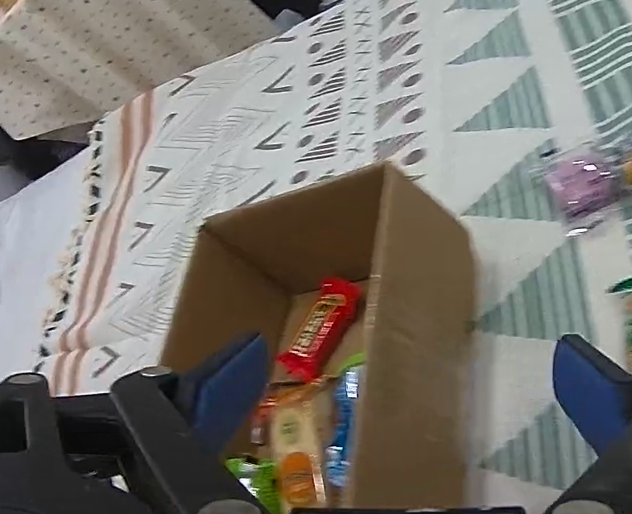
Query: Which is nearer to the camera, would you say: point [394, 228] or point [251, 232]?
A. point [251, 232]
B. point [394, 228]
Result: B
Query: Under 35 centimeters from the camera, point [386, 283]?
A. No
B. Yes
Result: B
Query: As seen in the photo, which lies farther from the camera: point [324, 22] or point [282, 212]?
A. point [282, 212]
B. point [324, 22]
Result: B
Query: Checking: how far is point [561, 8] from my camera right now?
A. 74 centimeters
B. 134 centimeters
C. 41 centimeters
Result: C
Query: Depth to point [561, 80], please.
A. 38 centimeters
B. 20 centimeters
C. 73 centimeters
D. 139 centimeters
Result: A
